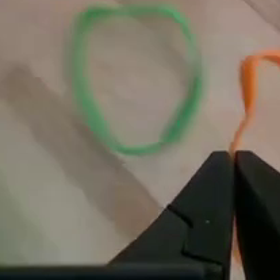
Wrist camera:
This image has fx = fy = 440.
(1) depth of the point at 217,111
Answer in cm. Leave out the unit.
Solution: 17.2
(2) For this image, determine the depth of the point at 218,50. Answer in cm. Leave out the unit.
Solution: 17.3
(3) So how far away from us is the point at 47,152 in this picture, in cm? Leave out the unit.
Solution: 18.6
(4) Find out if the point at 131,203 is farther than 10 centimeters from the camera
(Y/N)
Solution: Y
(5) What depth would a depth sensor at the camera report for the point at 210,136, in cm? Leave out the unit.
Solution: 17.2
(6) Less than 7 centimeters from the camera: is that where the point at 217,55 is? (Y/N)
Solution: N
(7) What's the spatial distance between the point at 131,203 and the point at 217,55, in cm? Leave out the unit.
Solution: 6.7
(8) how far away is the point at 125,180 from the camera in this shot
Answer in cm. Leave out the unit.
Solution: 17.9
